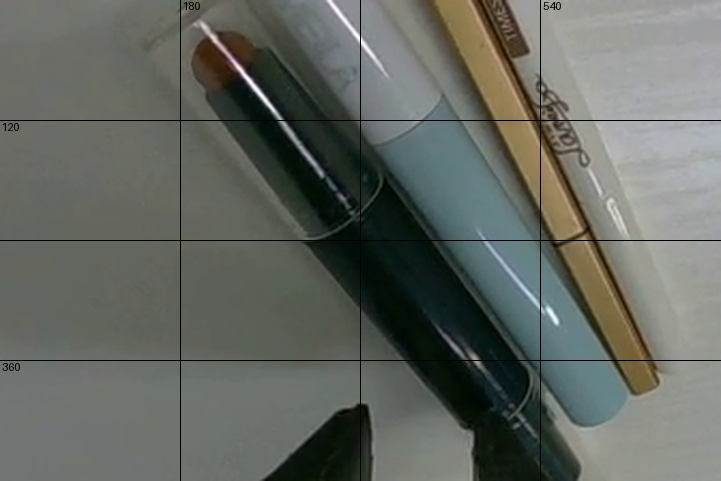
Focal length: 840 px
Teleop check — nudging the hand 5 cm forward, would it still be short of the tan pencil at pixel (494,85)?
no

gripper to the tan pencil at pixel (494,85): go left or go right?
right

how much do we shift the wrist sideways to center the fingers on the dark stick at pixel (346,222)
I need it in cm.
left 1.0 cm

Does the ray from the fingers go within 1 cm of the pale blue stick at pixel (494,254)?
no

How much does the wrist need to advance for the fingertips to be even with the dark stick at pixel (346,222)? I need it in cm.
approx. 1.1 cm

